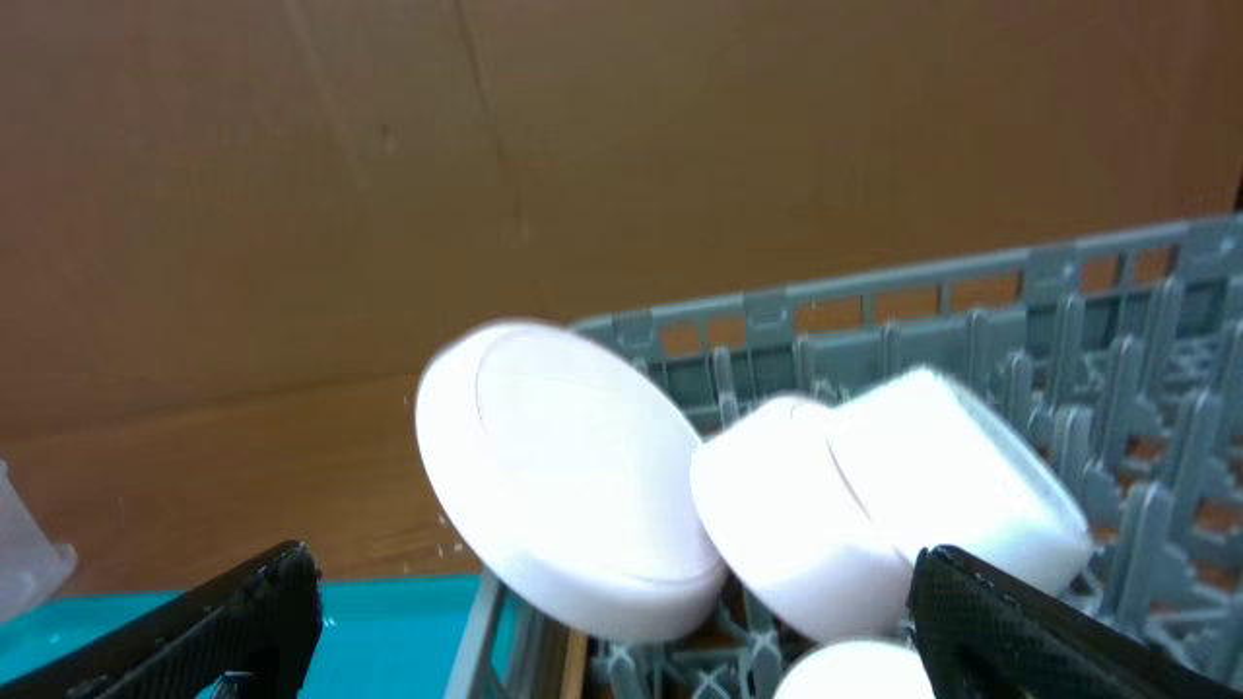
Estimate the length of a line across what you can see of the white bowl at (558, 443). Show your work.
Actual span ≈ 17.3 cm
Edge pixels: (444, 349), (708, 613)
Span in pixels = √((708 - 444)² + (613 - 349)²) = 373 px
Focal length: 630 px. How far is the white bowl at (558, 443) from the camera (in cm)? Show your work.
Depth = focal length · actual span / span in pixels = 630 · 17.3 / 373 = 29.2 cm
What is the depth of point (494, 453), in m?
0.257
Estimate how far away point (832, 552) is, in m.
0.244
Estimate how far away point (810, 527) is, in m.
0.249
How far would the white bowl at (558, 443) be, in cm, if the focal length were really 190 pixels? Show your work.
Depth = focal length · actual span / span in pixels = 190 · 17.3 / 373 = 8.8 cm
